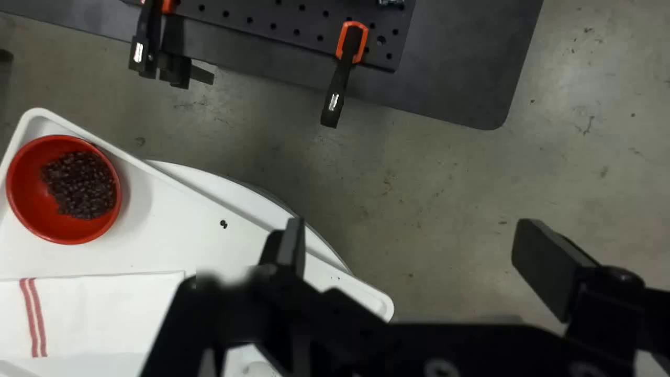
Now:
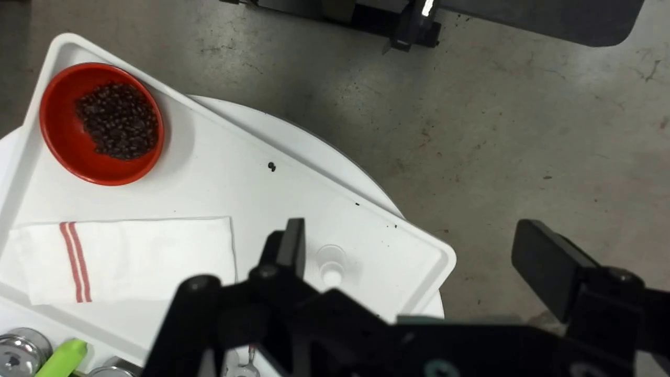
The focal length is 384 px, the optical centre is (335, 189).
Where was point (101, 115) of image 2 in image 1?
[65, 179]
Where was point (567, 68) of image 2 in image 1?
[512, 123]
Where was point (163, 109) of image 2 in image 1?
[122, 174]
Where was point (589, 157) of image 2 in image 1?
[539, 203]
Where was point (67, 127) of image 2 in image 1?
[32, 190]
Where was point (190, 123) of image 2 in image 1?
[149, 185]
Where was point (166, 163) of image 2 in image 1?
[124, 221]
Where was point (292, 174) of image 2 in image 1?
[242, 231]
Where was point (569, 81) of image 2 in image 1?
[516, 134]
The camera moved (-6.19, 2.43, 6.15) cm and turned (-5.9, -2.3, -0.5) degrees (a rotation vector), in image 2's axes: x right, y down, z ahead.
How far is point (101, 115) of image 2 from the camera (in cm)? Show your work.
Same point in image 1: (65, 179)
Lens distortion: small
Corrected for the turn = (65, 179) rotated by (5.9, 2.3, 0.5) degrees = (86, 138)
Parallax in y = 138 - 115 = 23 px
Pixels from centre = 138 - 189 = -51 px
Depth = (focal length * move down - pixels from centre * move ahead) / parallax = (384 * 2.43 - (-51) * 6.15) / 23 = (933.12 - (-313.65)) / 23 = 1246.77 / 23 = 54.2 cm
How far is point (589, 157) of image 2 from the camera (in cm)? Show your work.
Same point in image 1: (539, 203)
Lens distortion: small
Corrected for the turn = (539, 203) rotated by (5.9, 2.3, 0.5) degrees = (560, 165)
Parallax in x = 560 - 589 = -29 px
Pixels from centre = 560 - 335 = 225 px
Depth = (focal length * move right - pixels from centre * move ahead) / parallax = (384 * (-6.19) - 225 * 6.15) / (-29) = (-2376.96 - 1383.75) / (-29) = -3760.71 / (-29) = 129.7 cm
